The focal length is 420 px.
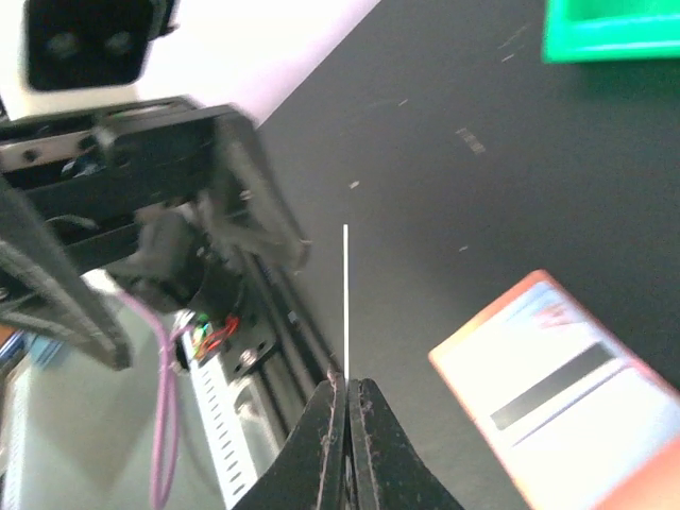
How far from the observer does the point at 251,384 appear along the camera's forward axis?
41.8 centimetres

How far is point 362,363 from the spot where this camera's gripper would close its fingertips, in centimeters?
27.3

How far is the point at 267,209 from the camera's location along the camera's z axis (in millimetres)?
195

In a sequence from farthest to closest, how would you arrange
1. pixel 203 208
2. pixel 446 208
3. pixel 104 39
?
1. pixel 446 208
2. pixel 203 208
3. pixel 104 39

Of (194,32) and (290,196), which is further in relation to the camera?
(194,32)

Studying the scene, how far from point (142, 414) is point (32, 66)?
0.454 m

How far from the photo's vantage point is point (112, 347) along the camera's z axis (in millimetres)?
132

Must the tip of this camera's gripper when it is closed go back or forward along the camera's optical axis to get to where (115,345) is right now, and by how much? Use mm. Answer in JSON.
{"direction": "forward", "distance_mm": 36}

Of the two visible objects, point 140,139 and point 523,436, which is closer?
point 140,139

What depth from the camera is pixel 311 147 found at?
53.8 centimetres

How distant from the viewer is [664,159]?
0.968 feet

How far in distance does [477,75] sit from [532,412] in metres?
0.332

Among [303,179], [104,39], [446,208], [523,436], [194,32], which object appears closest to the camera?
[104,39]

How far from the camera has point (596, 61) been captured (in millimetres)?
360

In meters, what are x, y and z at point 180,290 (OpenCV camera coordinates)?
(-0.146, 0.032, 0.390)

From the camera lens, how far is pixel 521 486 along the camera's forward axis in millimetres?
259

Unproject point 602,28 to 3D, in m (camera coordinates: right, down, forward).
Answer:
(0.207, -0.177, 0.319)

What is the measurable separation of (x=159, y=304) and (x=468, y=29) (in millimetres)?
448

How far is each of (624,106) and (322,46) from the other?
1.560ft

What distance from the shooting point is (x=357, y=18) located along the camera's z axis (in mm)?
621

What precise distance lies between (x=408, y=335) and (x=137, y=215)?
23.1 cm

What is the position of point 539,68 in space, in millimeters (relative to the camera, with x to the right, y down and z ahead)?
(193, -178, 391)

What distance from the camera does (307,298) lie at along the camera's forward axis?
0.430 metres

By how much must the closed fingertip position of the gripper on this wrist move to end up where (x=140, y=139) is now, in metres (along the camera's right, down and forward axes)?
(-0.085, -0.083, 0.079)

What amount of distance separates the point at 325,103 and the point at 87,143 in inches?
17.16

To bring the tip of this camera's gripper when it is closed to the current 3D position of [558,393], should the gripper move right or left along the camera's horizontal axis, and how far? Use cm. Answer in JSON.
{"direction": "right", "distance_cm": 14.2}

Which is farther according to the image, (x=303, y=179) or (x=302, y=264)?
(x=303, y=179)
